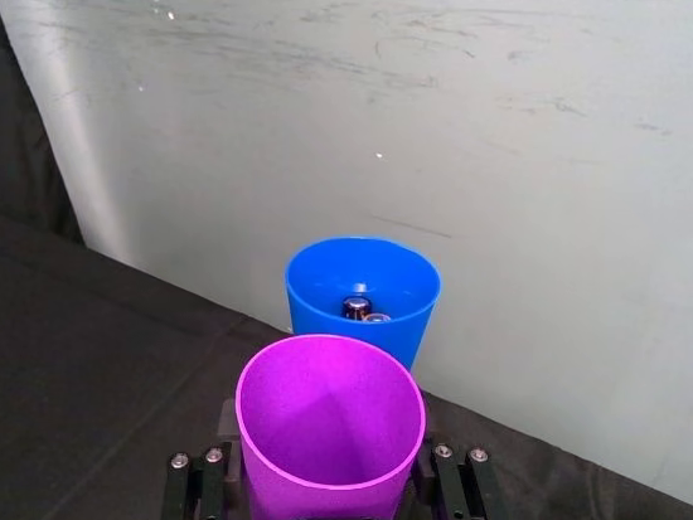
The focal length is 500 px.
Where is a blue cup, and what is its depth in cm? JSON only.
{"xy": [383, 271], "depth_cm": 23.3}
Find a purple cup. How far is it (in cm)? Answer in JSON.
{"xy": [308, 460], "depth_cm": 16.7}
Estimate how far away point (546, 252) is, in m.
0.587
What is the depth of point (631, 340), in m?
0.590
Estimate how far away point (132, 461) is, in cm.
33.4
